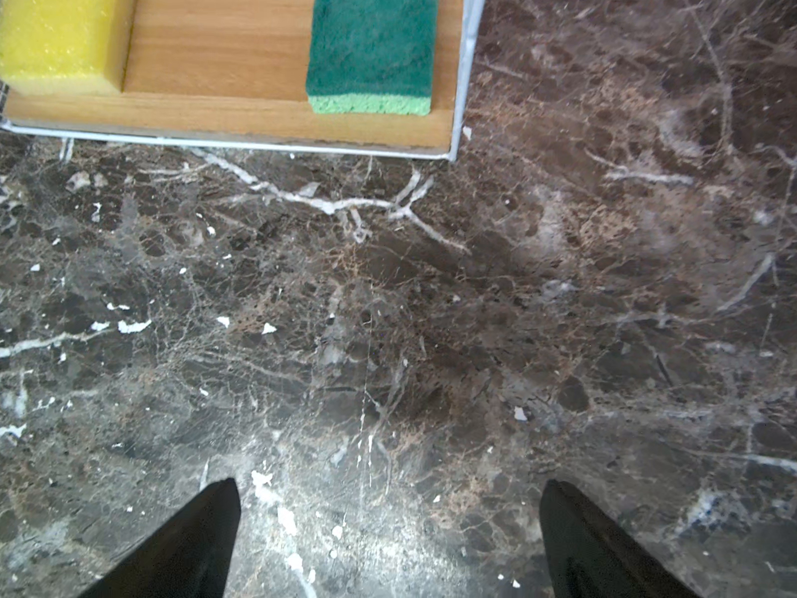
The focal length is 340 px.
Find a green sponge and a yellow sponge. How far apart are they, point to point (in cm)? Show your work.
Green sponge: at (372, 38), depth ≈ 18.3 cm
Yellow sponge: at (60, 42), depth ≈ 20.1 cm
Offset across the image ≈ 18.9 cm
Depth offset = 20.1 − 18.3 = 1.8 cm
Total distance = √(offset across the image² + depth offset²) = √(18.9² + 1.8²) = 19.0 cm
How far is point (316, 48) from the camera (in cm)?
18.6
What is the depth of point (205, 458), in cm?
19.3
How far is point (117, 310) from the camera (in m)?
0.209
